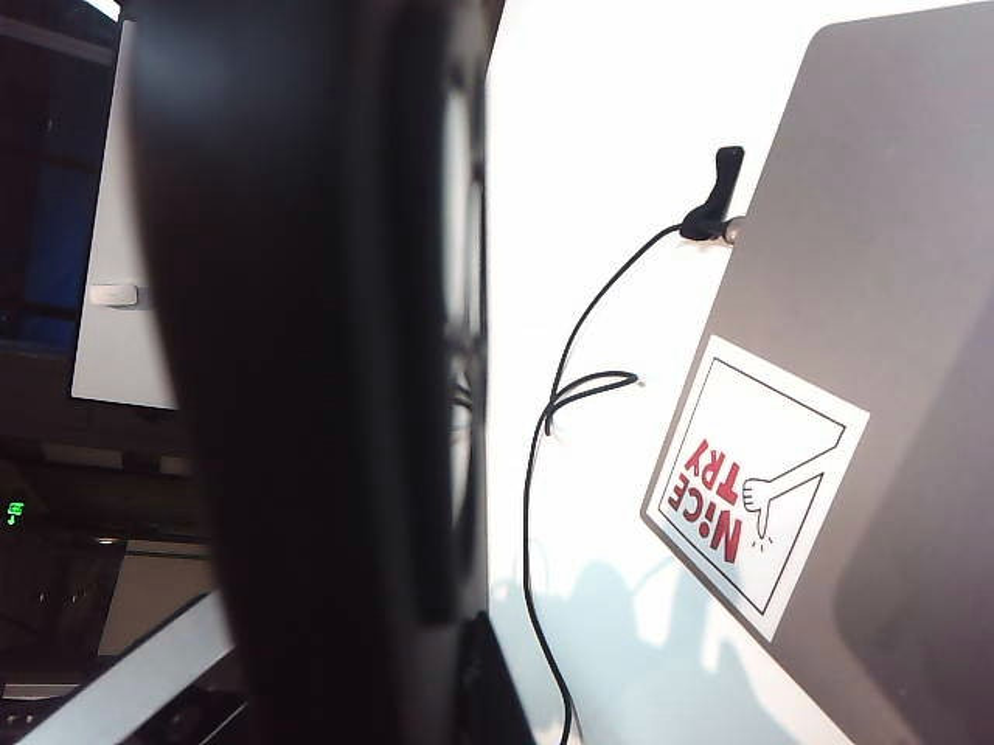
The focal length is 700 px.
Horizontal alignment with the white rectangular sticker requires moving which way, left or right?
right
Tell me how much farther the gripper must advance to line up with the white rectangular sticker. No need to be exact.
160 mm
